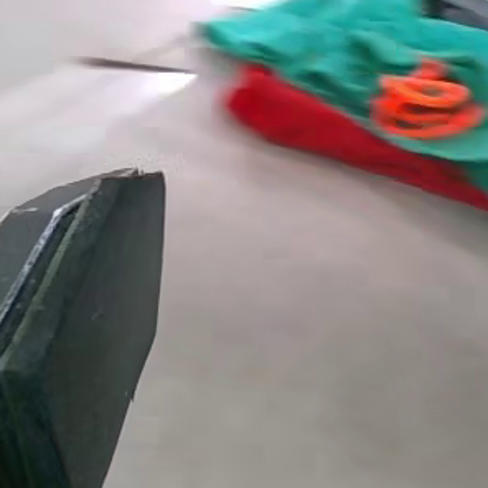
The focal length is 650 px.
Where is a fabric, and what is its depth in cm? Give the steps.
Pixel: (292, 119)
Edges: (236, 88), (450, 199)
Size in pixels = sqrt((450 - 236)**2 + (199 - 88)**2) = 241 px
True size ~ 14.1 cm
Distance from the camera = focal length * true size / size in pixels = 650 * 14.1 / 241 = 38.0 cm
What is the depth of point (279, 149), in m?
0.369
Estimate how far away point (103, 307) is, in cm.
7.0
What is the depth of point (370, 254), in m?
0.306
